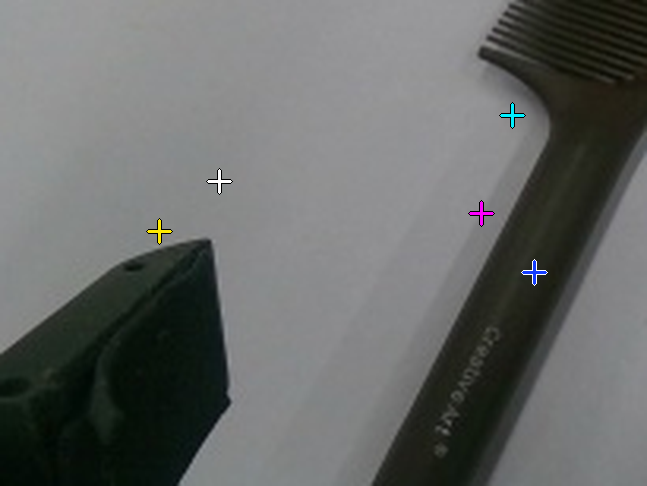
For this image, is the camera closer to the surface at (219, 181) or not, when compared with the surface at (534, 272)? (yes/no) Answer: no
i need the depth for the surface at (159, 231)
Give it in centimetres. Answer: 19.3 cm
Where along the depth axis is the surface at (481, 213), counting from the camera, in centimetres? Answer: 16.7 cm
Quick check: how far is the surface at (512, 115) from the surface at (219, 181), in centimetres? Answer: 7.9 cm
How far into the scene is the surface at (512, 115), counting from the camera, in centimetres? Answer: 16.9 cm
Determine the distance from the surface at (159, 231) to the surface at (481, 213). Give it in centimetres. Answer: 8.5 cm
